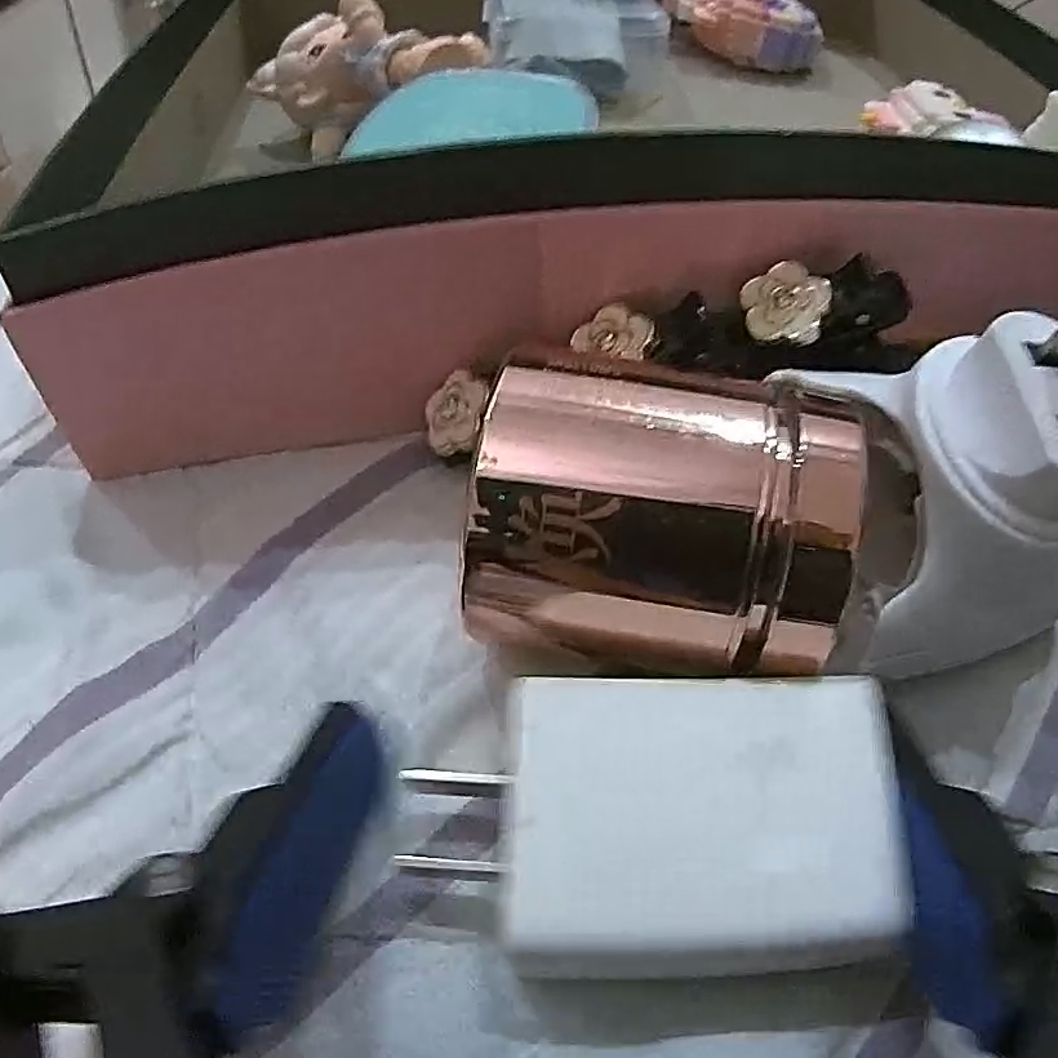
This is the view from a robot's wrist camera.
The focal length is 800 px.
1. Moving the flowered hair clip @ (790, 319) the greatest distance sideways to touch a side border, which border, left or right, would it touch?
left
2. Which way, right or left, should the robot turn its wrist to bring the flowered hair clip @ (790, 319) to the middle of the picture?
right
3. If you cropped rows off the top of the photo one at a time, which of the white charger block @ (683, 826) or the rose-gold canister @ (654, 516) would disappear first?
the rose-gold canister
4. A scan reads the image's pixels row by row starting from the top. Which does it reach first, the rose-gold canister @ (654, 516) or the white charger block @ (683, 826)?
the rose-gold canister
